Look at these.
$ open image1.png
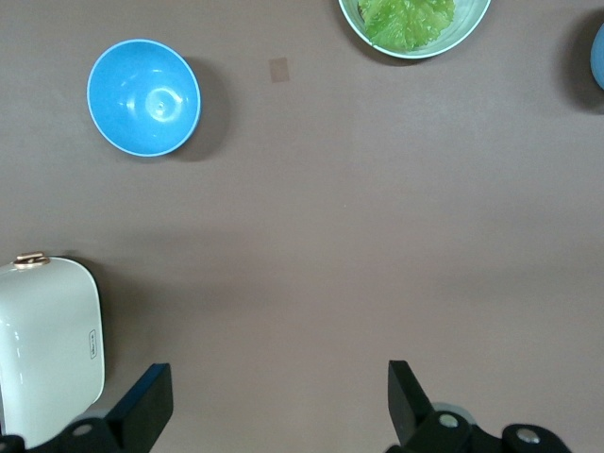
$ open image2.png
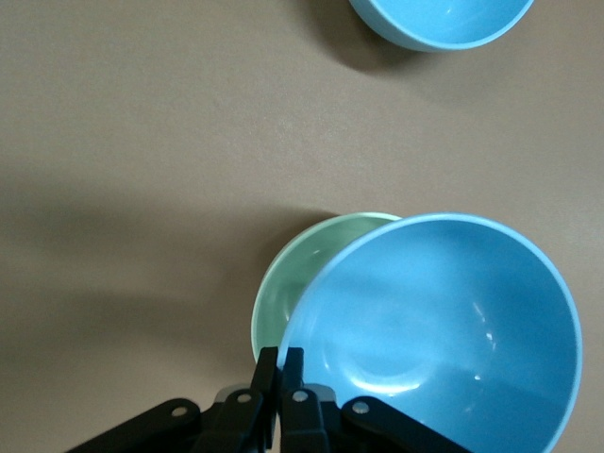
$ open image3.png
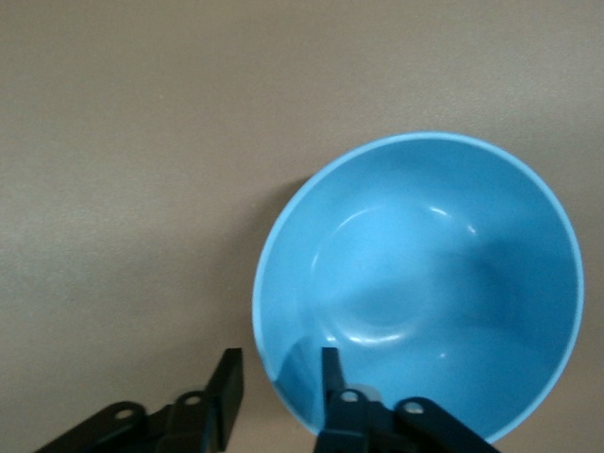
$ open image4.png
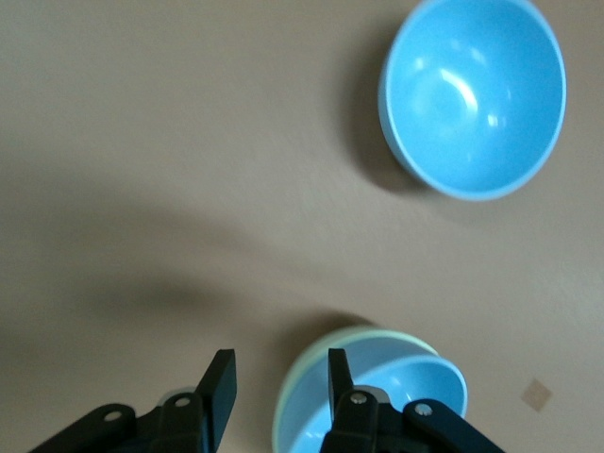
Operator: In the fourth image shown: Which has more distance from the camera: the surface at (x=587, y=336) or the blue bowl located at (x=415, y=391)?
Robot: The surface at (x=587, y=336).
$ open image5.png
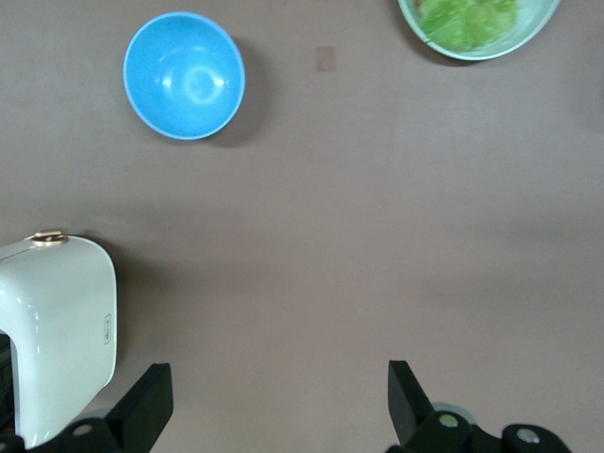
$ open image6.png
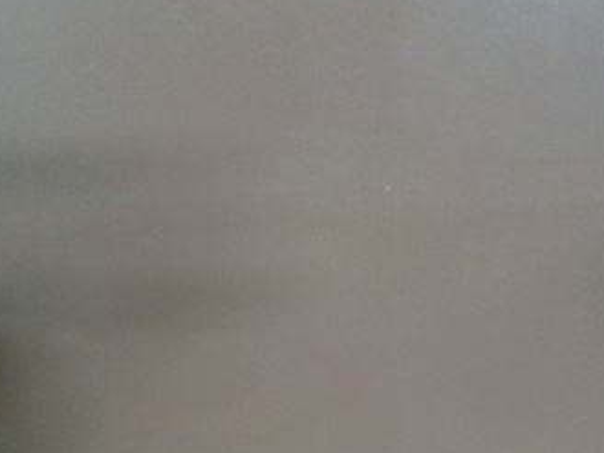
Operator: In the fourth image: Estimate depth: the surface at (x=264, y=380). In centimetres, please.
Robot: 28.4 cm.
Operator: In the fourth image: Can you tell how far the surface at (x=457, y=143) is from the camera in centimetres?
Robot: 28.0 cm.
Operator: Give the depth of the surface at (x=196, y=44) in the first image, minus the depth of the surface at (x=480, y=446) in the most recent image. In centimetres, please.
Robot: -8.8 cm.
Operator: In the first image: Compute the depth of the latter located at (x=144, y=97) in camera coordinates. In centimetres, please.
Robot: 48.1 cm.
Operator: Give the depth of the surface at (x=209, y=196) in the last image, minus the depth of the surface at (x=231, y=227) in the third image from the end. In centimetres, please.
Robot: 24.8 cm.
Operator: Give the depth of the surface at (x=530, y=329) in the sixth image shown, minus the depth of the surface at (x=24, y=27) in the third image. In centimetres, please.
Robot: 36.6 cm.
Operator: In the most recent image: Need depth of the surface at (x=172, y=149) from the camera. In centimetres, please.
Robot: 50.4 cm.
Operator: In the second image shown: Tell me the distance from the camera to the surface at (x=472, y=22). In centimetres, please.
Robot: 22.7 cm.
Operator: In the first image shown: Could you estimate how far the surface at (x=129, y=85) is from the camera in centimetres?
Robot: 47.1 cm.
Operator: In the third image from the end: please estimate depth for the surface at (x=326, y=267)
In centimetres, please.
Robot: 28.4 cm.
